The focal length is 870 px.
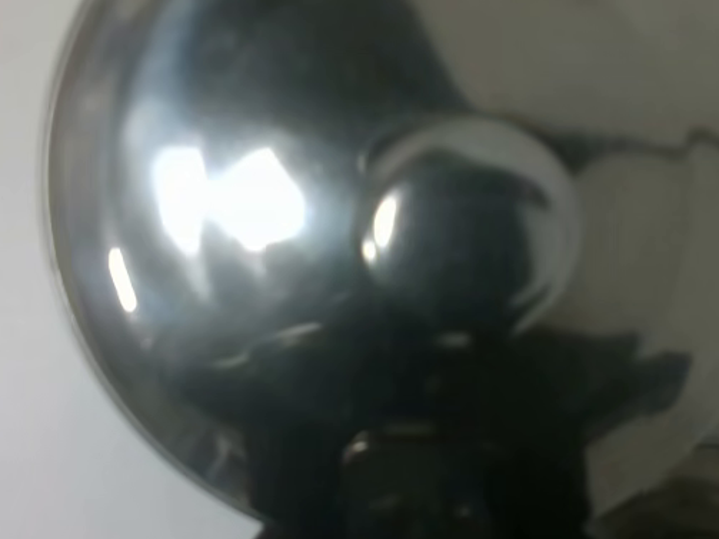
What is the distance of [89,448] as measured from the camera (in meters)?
0.219

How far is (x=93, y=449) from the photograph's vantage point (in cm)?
21.9

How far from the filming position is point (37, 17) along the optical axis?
0.683ft

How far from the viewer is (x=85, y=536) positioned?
0.221 m

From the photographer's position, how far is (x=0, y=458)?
0.220 m

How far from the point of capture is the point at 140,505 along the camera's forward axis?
22.0cm

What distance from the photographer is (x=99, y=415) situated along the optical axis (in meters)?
0.218
